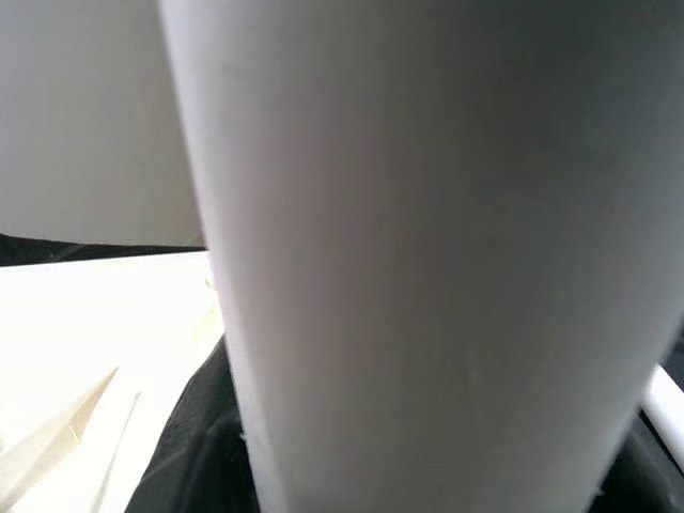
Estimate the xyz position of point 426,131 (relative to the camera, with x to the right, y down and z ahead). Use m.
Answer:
(0.009, -0.013, 0.046)

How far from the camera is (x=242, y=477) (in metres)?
0.07

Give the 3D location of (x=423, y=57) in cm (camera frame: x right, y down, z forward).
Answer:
(0.8, -2.0, 4.4)

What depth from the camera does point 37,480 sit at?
9.37 inches

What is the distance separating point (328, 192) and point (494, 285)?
0.072 ft

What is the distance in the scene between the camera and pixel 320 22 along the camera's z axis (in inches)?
1.75

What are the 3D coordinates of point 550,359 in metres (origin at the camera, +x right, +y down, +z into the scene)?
(0.026, 0.014, 0.054)

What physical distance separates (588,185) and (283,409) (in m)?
0.05

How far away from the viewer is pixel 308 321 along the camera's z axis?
0.06 metres

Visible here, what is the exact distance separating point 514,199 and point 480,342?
1.8 cm

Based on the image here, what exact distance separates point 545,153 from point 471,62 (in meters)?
0.01

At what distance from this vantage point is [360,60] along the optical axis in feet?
0.15

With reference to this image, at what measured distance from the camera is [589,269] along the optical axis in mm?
51

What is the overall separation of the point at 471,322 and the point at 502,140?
0.070ft

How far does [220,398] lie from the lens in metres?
0.07

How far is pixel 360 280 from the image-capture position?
0.169 ft

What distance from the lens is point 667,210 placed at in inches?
1.95

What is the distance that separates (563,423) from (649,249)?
0.085ft
